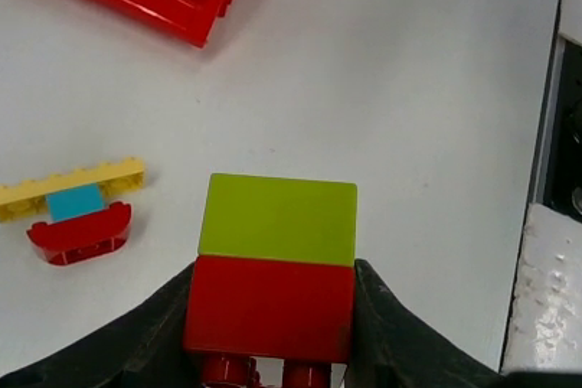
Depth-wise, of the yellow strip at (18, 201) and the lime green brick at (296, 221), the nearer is the lime green brick.
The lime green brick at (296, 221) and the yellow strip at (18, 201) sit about 28.4 cm from each other.
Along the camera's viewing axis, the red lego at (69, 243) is 33.9 cm out.
